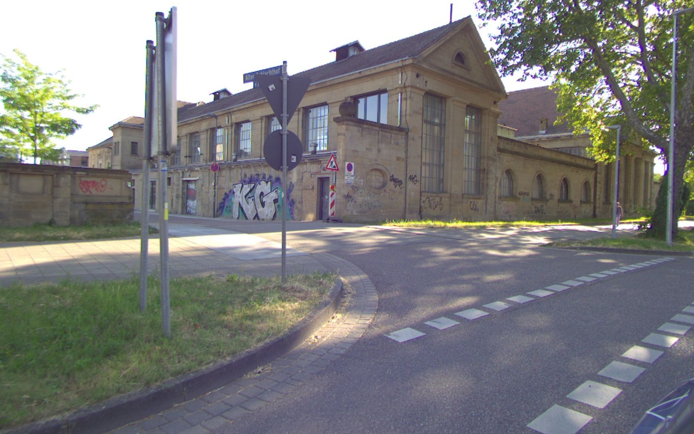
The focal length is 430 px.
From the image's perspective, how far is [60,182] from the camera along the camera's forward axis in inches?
439

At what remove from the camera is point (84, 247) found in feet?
26.4

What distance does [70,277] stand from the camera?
601cm

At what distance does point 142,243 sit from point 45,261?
7.58 ft

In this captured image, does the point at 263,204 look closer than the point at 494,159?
Yes

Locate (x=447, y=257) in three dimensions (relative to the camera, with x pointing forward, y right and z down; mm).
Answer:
(10084, 2297, 891)

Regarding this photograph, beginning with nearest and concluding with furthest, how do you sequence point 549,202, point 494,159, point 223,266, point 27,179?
point 223,266 < point 27,179 < point 494,159 < point 549,202

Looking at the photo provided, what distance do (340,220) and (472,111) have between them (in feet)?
43.5

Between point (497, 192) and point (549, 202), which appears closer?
point (497, 192)

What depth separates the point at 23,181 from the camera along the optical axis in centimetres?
1067

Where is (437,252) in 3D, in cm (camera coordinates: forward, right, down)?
(1072, 221, 84)

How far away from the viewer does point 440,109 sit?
78.8ft

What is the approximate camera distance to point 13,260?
264 inches

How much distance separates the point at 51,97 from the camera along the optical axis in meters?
17.1

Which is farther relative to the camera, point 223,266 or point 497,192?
point 497,192

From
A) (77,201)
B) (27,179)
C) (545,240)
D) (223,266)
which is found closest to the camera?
(223,266)

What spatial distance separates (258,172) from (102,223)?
1281 cm

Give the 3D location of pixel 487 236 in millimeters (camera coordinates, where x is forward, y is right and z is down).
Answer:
(15419, 4893, 646)

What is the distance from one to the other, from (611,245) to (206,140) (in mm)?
32210

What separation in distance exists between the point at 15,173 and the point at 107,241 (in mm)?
4185

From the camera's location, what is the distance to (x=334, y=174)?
64.1 ft

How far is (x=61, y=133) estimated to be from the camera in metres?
17.5

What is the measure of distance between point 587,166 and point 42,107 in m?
41.2
